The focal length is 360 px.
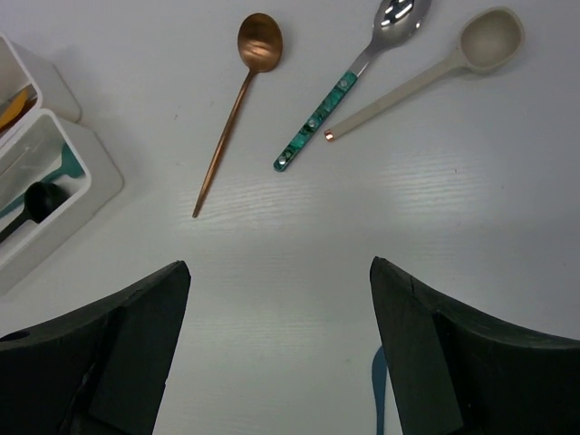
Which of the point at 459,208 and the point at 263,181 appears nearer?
the point at 459,208

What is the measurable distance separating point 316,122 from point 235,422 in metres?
0.329

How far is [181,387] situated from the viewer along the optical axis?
1.319 feet

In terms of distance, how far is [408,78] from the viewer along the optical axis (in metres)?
0.326

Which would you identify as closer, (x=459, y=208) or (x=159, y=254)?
(x=459, y=208)

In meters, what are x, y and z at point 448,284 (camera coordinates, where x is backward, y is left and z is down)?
(-0.327, -0.144, 0.059)

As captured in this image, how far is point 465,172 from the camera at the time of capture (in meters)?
0.319

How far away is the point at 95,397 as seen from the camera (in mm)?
78

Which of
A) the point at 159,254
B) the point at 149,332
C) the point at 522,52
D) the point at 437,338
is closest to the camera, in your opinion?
the point at 437,338

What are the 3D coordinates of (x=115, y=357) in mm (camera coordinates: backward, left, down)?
(-87, 43, 34)

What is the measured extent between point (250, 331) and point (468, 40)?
0.339 metres

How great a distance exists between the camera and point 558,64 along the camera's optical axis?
0.297 metres

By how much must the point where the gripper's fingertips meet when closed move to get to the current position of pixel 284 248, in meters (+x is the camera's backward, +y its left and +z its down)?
(-0.214, 0.003, 0.010)

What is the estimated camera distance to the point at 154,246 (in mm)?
400

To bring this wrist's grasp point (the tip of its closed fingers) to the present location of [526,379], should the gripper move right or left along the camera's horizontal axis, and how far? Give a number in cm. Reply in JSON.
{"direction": "right", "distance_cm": 3.9}

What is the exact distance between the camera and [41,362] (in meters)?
0.062

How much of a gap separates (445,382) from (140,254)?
1.266 feet

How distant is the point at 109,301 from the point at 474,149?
316mm

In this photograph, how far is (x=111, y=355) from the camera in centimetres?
8.5

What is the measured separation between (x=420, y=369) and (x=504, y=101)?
0.981ft

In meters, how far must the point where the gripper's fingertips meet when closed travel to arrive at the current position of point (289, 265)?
0.216

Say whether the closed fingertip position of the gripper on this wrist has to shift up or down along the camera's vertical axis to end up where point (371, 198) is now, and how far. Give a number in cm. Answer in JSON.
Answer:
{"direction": "up", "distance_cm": 4.0}

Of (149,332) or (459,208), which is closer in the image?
(149,332)

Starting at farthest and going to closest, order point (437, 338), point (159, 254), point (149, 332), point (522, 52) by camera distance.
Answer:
point (159, 254) → point (522, 52) → point (149, 332) → point (437, 338)

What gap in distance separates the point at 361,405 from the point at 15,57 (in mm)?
491

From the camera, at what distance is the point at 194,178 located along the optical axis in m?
0.383

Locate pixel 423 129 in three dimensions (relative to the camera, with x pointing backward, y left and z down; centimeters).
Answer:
(-32.5, -12.0, -8.3)
